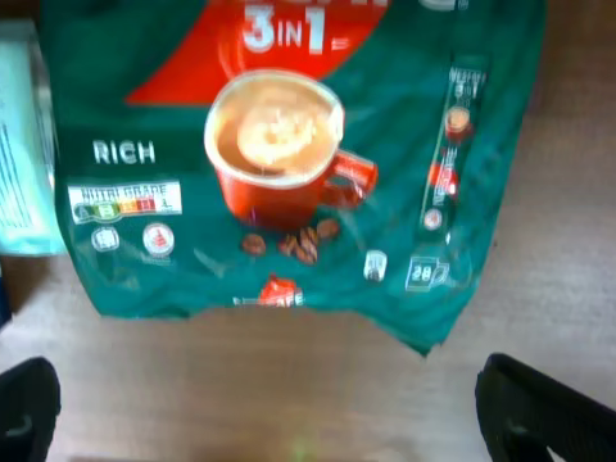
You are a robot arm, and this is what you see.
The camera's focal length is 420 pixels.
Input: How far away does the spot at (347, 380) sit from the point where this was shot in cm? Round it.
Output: 30 centimeters
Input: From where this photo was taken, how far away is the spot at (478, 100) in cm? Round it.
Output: 17 centimeters
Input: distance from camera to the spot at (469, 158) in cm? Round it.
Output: 18 centimeters
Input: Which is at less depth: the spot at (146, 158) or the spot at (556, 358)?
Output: the spot at (146, 158)
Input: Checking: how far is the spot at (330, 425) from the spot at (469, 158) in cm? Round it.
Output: 23 centimeters
